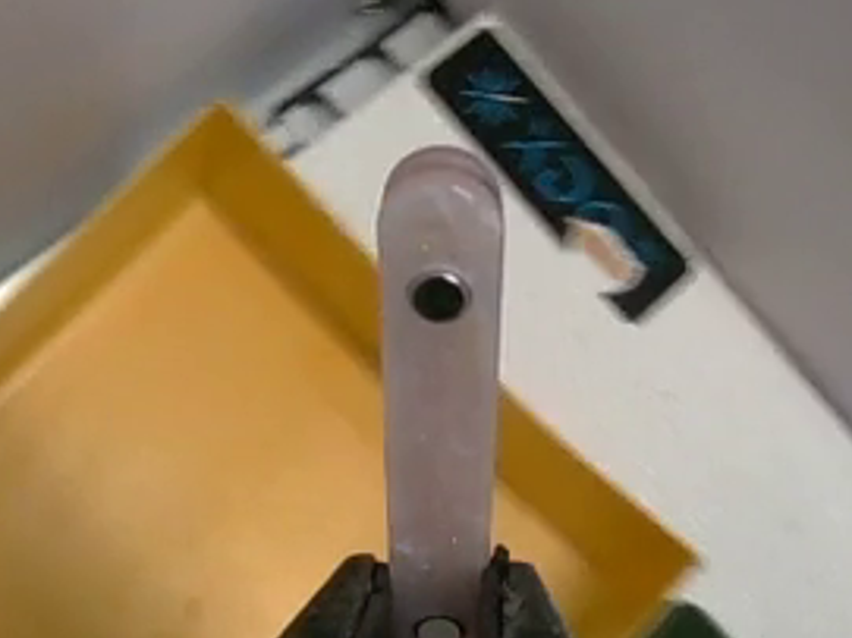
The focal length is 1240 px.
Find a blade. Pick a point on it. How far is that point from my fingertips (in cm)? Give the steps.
Where the fingertips would meet: at (441, 587), depth ≈ 14.9 cm
Blade: at (441, 209), depth ≈ 11.4 cm
Forward = object depth - fingertip depth = 11.4 - 14.9 = -3.5 cm
Right of the fingertips ≈ 0.1 cm
Down from the fingertips ≈ -3.9 cm
Straight-line distance = √(forward² + right² + down²) = √((-3.5)² + 0.1² + (-3.9)²) = 5.2 cm
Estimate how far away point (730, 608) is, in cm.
41.4
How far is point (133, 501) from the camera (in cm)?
36.6
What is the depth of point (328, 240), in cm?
35.6
